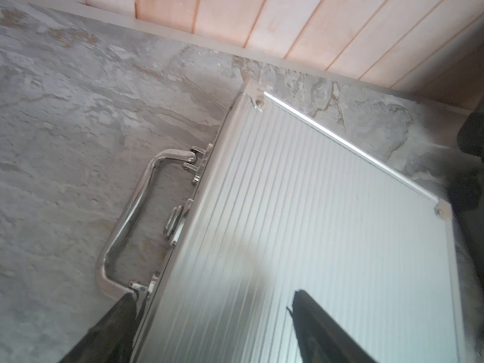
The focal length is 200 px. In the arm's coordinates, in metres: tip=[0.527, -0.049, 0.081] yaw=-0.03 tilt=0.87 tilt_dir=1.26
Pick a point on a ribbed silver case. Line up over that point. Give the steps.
Ribbed silver case: pixel (306, 217)
Where the gripper would land: (208, 296)
Error right in the image ≈ 0.066 m
Error up in the image ≈ 0.042 m
Image right, in the arm's axes = (cos(yaw), sin(yaw)) = (cos(-0.03), sin(-0.03)) = (1.000, -0.030)
Image up, in the arm's axes = (-sin(yaw), cos(yaw)) = (0.030, 1.000)
Move = error right × image right + error up × image up = 0.066 × (1.000, -0.030) + 0.042 × (0.030, 1.000) = (0.067, 0.040) m
Goal = tip + move = (0.527, -0.049) + (0.067, 0.040) = (0.594, -0.009) m
Length of the move = √(0.067² + 0.040²) = 0.078 m
Already lined up (within 0.02 m)? 0.078 ≥ 0.02, so no
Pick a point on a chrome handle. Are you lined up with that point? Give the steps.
Chrome handle: pixel (173, 155)
Where the gripper would land: (208, 296)
Error right in the image ≈ -0.019 m
Error up in the image ≈ 0.097 m
Image right, in the arm's axes = (cos(yaw), sin(yaw)) = (cos(-0.03), sin(-0.03)) = (1.000, -0.030)
Image up, in the arm's axes = (-sin(yaw), cos(yaw)) = (0.030, 1.000)
Move = error right × image right + error up × image up = -0.019 × (1.000, -0.030) + 0.097 × (0.030, 1.000) = (-0.016, 0.098) m
Goal = tip + move = (0.527, -0.049) + (-0.016, 0.098) = (0.511, 0.049) m
Length of the move = √((-0.016)² + 0.098²) = 0.099 m
Lined up (within 0.02 m)? 0.099 ≥ 0.02, so no
